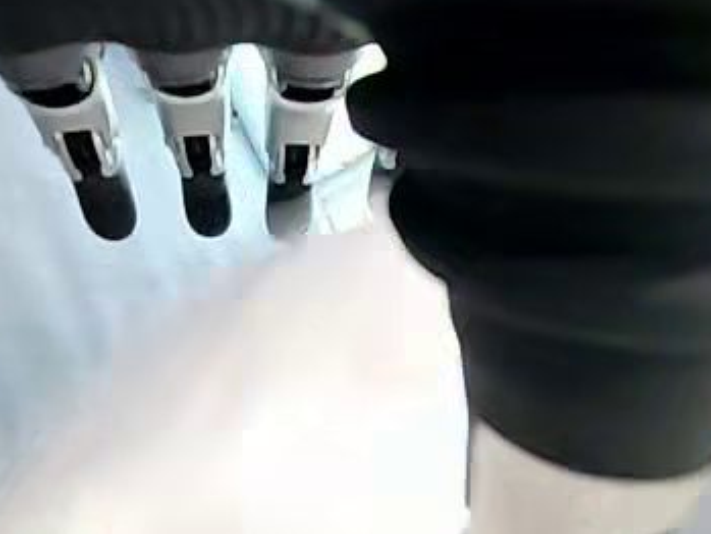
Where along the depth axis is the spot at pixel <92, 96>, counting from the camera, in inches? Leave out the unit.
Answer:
4.9
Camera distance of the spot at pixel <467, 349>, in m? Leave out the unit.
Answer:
0.085
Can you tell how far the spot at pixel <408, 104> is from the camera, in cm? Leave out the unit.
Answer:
6.8
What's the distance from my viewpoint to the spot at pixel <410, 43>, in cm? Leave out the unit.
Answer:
6.6
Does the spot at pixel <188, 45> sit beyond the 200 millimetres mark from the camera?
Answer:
No.
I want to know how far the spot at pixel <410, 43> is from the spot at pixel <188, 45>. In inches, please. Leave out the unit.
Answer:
1.5
